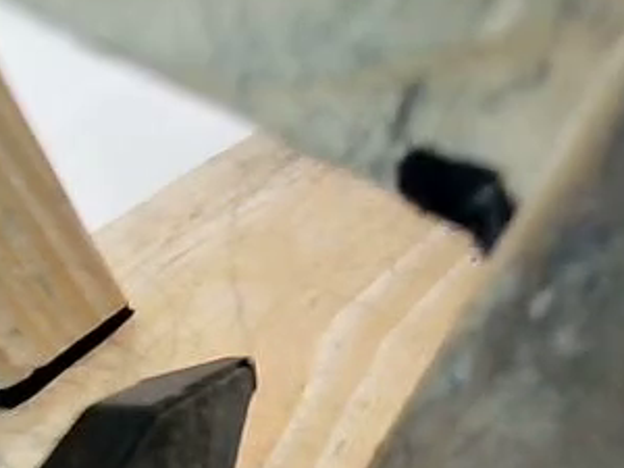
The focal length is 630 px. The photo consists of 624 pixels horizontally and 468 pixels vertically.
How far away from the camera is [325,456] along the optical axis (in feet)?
0.439

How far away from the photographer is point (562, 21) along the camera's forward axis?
4.7cm

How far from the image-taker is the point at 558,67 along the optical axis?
0.159 feet

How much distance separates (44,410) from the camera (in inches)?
5.27

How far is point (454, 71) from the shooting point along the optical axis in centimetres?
5.2

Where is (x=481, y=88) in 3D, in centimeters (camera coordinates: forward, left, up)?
(5.2, -1.4, 1.2)

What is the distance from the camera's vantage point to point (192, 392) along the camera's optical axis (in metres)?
0.081

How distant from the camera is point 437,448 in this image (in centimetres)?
6.5

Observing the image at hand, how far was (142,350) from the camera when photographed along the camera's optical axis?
5.71 inches

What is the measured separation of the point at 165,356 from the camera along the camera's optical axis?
0.471 feet
